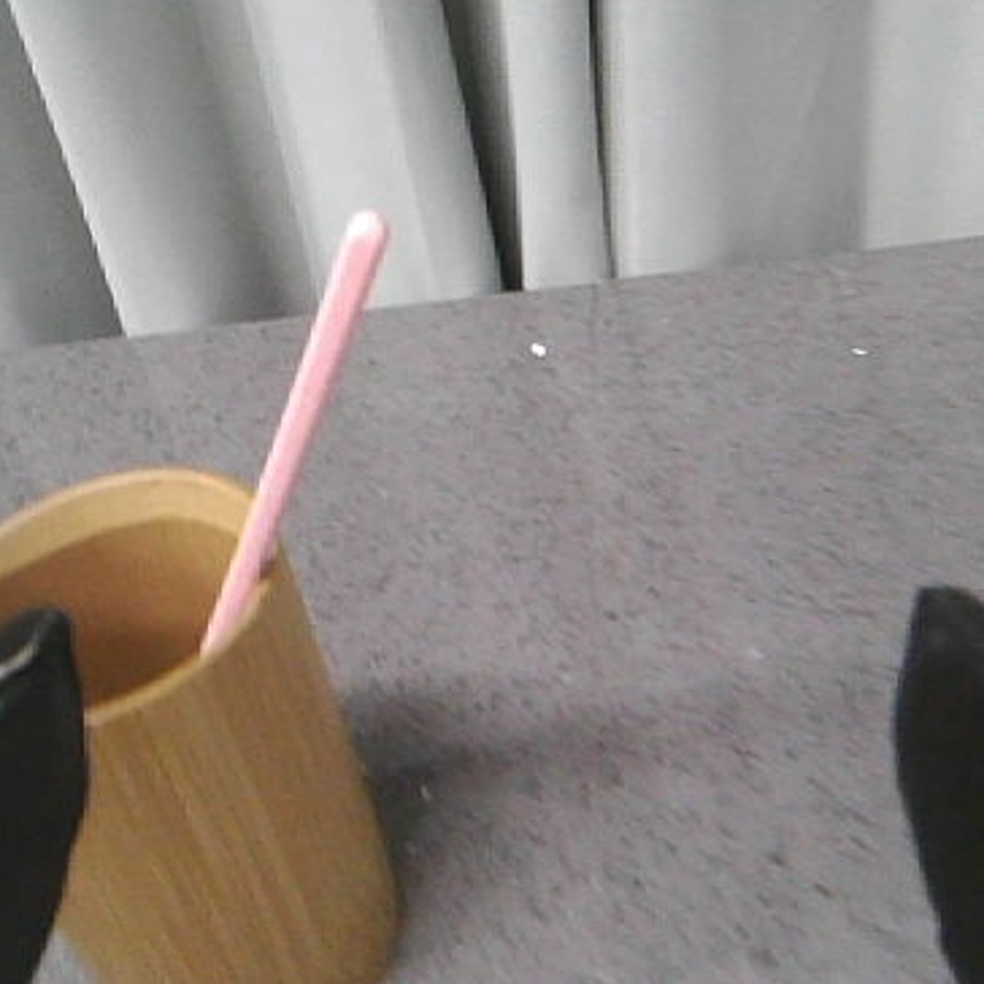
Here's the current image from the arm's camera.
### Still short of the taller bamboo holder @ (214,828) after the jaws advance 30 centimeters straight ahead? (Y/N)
N

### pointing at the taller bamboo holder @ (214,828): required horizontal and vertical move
6.1 centimeters to the left, 12.6 centimeters down

